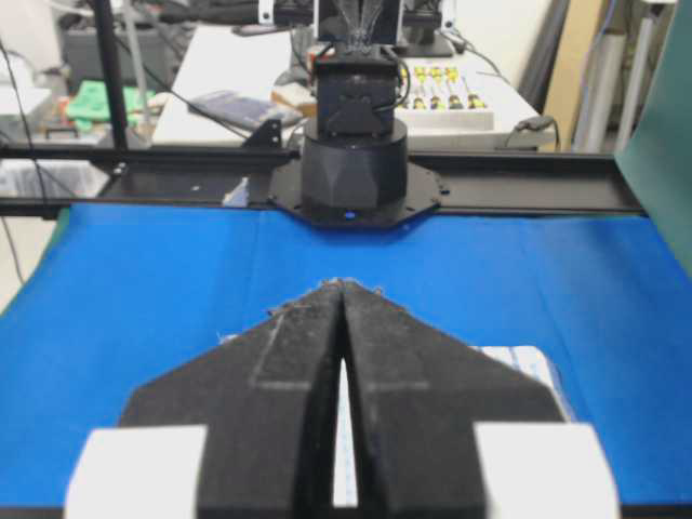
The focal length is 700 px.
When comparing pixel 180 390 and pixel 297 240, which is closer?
pixel 180 390

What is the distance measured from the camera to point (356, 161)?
0.744m

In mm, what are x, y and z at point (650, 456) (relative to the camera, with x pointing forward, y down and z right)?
(78, 21, 34)

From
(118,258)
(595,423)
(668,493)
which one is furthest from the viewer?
(118,258)

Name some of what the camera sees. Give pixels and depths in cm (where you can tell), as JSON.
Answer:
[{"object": "towel", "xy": [523, 362]}, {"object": "blue cloth", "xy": [162, 281], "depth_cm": 66.4}]

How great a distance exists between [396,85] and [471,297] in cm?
23.2

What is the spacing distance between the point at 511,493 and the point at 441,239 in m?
0.676

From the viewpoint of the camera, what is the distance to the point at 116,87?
0.925m

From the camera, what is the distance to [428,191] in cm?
82.0

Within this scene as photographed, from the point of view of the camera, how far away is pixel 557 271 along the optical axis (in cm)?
69.5

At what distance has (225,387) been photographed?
0.291 ft

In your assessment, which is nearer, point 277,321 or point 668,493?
point 277,321

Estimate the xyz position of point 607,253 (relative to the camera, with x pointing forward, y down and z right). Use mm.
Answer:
(726, -17, 274)

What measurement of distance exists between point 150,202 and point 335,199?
217 millimetres

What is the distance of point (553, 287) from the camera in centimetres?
67.1

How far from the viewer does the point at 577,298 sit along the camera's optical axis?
65.4 centimetres

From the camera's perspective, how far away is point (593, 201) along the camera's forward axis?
83.6 cm
